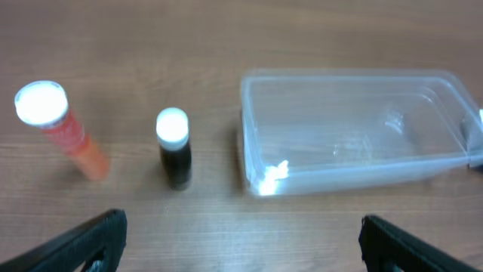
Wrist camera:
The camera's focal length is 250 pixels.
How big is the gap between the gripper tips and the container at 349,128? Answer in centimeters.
35.9
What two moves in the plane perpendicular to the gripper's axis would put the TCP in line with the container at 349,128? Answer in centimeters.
right by 17.7; down by 9.4
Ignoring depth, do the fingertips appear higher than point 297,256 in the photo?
yes
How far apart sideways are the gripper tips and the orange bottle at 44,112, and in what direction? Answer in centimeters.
left by 15.2
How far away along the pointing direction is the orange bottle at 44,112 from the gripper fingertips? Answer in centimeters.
10.5
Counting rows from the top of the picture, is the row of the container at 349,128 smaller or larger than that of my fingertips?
smaller
